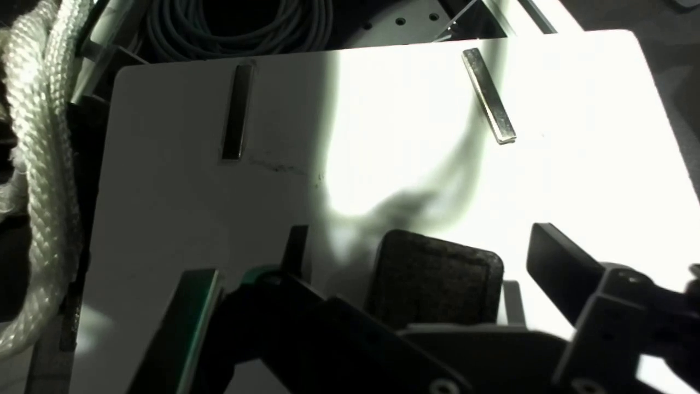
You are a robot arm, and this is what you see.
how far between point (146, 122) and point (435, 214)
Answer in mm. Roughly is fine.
168

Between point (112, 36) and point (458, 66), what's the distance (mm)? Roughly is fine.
220

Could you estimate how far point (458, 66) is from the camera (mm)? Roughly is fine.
229

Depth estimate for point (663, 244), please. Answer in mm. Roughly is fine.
187

